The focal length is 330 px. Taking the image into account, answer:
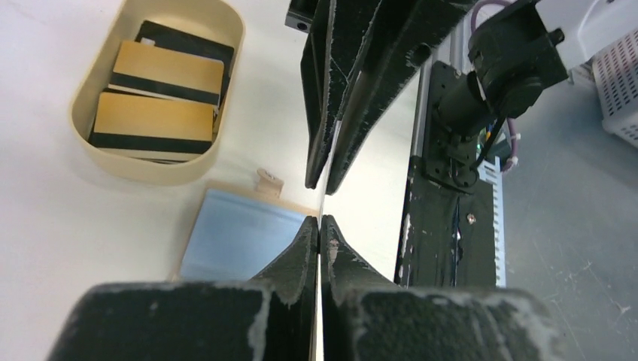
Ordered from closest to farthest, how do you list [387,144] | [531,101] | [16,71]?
1. [16,71]
2. [531,101]
3. [387,144]

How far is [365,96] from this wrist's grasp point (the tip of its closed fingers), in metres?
0.060

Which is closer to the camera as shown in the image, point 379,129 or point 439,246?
point 439,246

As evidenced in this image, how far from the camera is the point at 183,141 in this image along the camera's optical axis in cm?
26.4

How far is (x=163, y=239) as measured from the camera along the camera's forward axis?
9.69 inches

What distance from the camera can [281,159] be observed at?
0.311 metres

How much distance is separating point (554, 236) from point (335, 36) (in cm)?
41.6

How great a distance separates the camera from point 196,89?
286mm

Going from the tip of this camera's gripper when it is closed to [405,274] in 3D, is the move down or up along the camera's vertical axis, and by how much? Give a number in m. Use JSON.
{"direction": "down", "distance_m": 0.069}

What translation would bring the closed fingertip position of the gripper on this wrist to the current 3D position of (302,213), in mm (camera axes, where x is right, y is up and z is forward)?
(-17, -9, 140)

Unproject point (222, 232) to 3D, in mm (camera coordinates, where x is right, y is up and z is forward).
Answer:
(-80, -39, 255)

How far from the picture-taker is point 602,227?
0.446 metres

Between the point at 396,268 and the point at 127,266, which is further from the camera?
the point at 396,268

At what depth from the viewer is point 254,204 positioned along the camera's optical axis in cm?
27.3

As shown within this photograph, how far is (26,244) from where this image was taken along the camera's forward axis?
215 mm

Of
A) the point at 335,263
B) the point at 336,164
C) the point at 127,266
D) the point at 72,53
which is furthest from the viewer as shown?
the point at 72,53

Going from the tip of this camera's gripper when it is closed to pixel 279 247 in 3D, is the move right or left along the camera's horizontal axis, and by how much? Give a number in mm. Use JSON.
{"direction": "left", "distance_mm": 35}

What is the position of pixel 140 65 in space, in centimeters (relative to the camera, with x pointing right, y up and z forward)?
(-15.7, 10.0, 27.5)

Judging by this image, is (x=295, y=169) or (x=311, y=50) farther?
(x=295, y=169)

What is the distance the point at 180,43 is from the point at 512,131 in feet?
1.408

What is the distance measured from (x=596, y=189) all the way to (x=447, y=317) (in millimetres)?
596

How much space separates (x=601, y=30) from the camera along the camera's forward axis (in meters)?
0.265

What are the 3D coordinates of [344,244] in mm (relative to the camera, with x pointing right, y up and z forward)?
(6, -20, 104)

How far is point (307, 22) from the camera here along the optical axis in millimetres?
174

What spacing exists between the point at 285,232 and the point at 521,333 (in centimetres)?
24.9

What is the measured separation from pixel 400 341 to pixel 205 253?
238 millimetres
